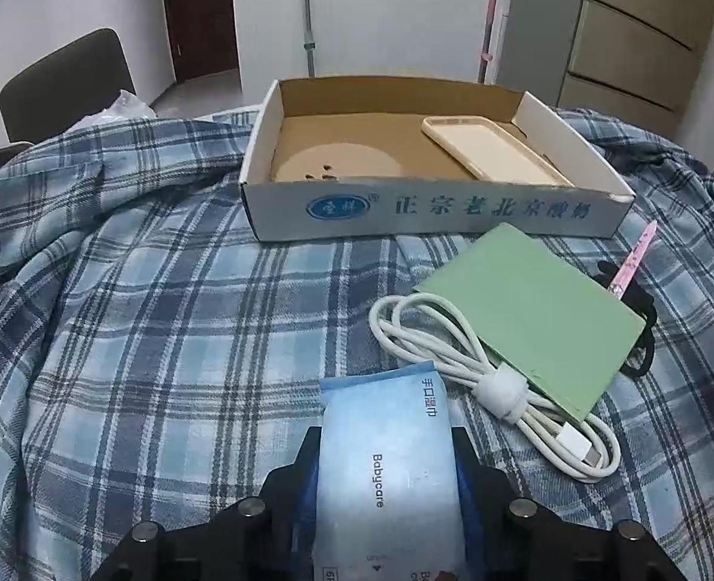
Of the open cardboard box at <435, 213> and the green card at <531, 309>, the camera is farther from the open cardboard box.
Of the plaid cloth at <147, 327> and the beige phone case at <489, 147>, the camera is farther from the beige phone case.
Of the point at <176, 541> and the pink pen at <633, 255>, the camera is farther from the pink pen at <633, 255>.
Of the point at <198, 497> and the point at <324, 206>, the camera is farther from the point at <324, 206>.
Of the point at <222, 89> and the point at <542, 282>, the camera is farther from the point at <222, 89>.
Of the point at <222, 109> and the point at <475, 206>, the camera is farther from the point at <222, 109>.
